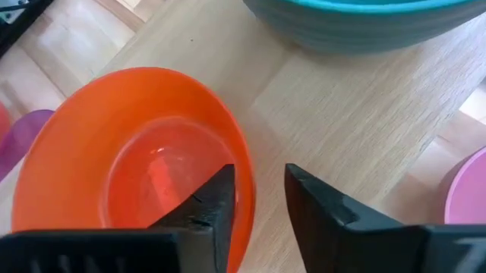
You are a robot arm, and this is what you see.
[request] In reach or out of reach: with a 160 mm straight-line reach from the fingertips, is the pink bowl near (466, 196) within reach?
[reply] No.
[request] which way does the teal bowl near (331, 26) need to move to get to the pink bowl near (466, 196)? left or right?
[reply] right
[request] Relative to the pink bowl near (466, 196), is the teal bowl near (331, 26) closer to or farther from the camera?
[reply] closer
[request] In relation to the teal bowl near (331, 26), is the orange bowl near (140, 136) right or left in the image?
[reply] left
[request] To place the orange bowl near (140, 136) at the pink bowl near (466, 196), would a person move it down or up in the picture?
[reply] down
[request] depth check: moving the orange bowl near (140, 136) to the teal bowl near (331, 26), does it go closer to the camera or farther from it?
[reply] closer
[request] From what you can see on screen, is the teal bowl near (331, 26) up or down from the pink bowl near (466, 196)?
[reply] up
